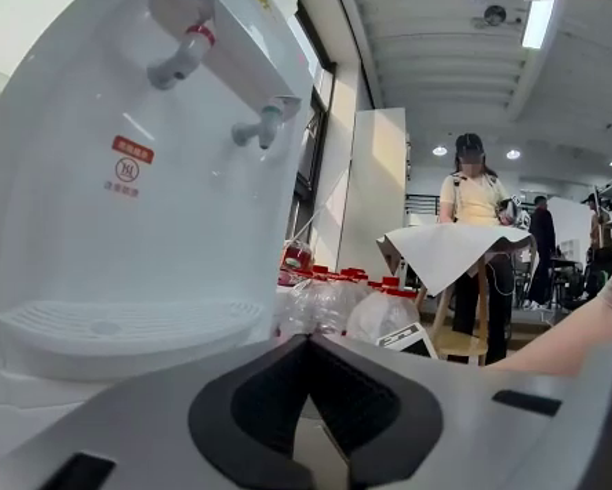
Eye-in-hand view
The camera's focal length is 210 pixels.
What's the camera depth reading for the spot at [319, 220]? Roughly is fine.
1.6 meters
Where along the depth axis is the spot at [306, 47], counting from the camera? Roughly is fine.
1.5 meters
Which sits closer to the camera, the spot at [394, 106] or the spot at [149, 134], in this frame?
The spot at [149, 134]
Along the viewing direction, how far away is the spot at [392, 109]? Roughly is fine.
1.4 meters
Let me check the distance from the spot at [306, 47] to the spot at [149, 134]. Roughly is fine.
2.2 meters
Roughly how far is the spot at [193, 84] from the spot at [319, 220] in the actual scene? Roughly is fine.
1.4 meters
